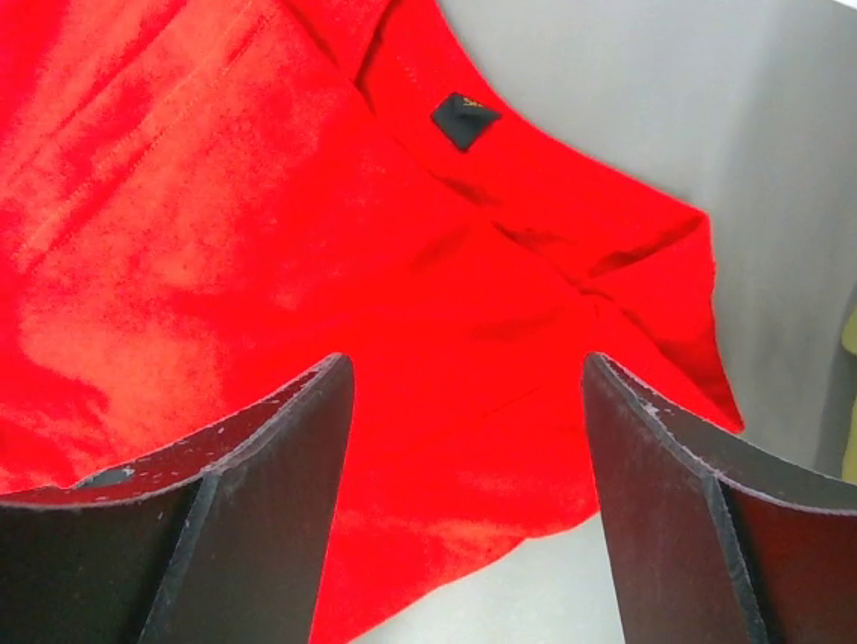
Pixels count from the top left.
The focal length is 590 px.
A grasp on the black label requires a jaw opening of about 0.6 inches.
The range from the camera to the black label is 7.7 inches.
